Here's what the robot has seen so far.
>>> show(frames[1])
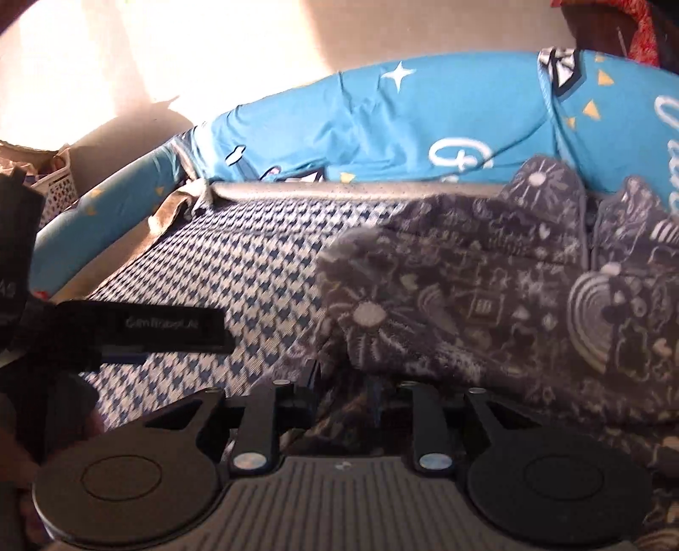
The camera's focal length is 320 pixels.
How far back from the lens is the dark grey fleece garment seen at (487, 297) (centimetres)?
approximately 18.7 cm
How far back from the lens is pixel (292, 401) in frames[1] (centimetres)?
approximately 8.9 cm
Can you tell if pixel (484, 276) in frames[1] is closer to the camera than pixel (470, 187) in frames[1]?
yes
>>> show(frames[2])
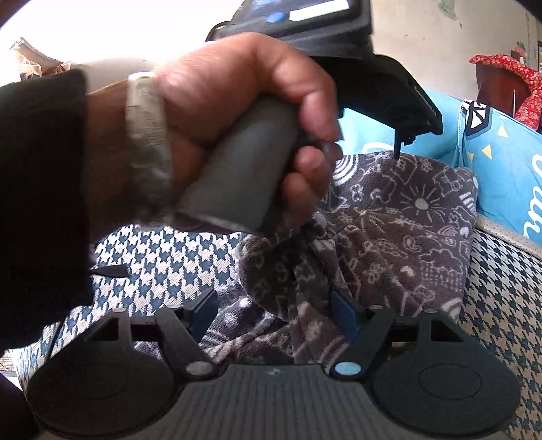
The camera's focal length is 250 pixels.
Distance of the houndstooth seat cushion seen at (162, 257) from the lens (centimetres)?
approximately 25.8 cm
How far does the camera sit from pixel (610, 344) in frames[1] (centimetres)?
approximately 13.7 cm
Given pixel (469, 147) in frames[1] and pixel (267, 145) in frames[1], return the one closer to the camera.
pixel (469, 147) in frames[1]
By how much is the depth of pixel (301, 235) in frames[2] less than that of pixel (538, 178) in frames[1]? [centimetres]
3.4 cm
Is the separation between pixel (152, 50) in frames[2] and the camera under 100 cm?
yes
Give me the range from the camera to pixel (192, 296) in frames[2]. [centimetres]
approximately 21.8 cm
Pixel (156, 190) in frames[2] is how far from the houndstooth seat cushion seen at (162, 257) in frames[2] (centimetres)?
approximately 19.7 cm
